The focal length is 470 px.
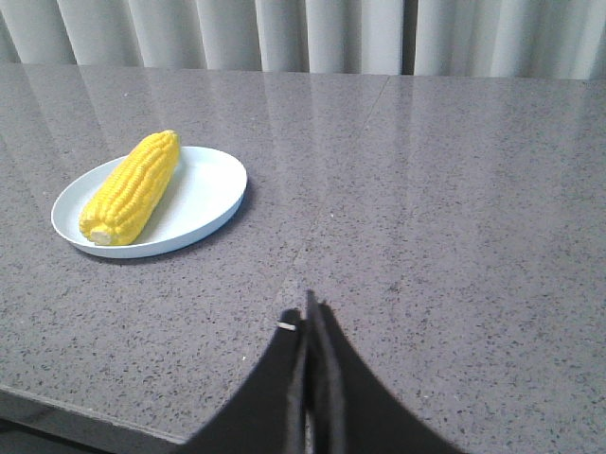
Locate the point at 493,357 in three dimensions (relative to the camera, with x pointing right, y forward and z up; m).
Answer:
(0.121, 0.294, -0.088)

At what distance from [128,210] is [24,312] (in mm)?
109

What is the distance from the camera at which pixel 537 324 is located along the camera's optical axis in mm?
312

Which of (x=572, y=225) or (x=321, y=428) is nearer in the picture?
(x=321, y=428)

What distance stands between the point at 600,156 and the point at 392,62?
1.185 ft

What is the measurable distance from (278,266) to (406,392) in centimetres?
14.5

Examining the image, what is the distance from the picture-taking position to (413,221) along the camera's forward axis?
1.370 feet

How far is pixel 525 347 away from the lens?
29.8 cm

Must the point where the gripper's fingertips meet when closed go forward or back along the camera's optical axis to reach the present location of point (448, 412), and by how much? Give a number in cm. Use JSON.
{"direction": "forward", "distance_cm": 14.9}

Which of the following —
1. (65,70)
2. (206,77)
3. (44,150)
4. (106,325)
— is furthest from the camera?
(65,70)

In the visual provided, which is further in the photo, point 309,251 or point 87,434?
point 309,251

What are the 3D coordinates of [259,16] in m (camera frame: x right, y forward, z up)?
(-0.066, 0.772, 0.329)

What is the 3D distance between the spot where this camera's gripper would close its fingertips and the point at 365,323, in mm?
216

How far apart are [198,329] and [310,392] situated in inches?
10.03

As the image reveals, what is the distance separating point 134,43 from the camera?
90.9 centimetres

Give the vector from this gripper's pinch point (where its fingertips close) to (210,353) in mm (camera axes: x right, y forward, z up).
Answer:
(-63, 196, -60)

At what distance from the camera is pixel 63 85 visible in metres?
0.830

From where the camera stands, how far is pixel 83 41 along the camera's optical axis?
908 millimetres

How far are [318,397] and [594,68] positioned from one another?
763 mm

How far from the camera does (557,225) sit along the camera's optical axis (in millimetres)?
399

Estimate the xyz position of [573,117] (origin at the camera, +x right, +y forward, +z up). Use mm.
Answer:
(332, 571, 119)

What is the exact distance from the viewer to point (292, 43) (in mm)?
803

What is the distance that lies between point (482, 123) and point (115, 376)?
49.1 centimetres

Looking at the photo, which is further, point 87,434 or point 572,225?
point 572,225

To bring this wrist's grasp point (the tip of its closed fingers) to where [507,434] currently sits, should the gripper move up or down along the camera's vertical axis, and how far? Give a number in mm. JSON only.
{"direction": "down", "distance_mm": 86}

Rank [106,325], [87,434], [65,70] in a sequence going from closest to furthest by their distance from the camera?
1. [87,434]
2. [106,325]
3. [65,70]

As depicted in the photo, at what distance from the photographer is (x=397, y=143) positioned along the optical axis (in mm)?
551
